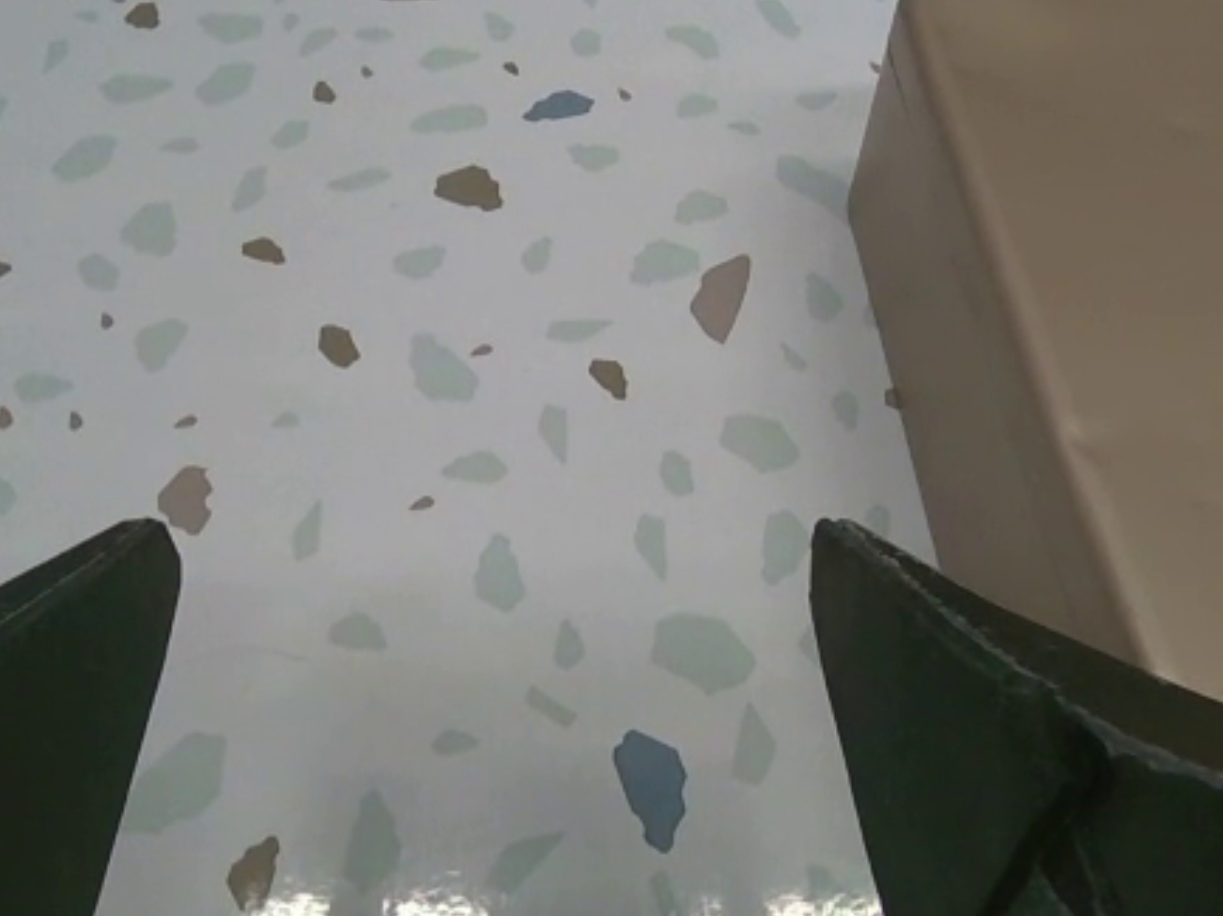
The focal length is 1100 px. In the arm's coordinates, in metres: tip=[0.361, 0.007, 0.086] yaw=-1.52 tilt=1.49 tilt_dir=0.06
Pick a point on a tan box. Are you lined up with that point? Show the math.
Tan box: pixel (1182, 305)
Spot straight below the gripper: (533, 737)
Error right in the picture ≈ 0.111 m
Error up in the picture ≈ 0.045 m
Picture right, in the arm's axes = (cos(yaw), sin(yaw)) = (cos(-1.52), sin(-1.52)) = (0.051, -0.999)
Picture up, in the arm's axes = (-sin(yaw), cos(yaw)) = (0.999, 0.051)
Move = error right × picture right + error up × picture up = 0.111 × (0.051, -0.999) + 0.045 × (0.999, 0.051) = (0.051, -0.109) m
Goal = tip + move = (0.361, 0.007) + (0.051, -0.109) = (0.412, -0.102) m
Length of the move = √(0.051² + (-0.109)²) = 0.120 m
Lined up (within 0.02 m)? 0.120 ≥ 0.02, so no
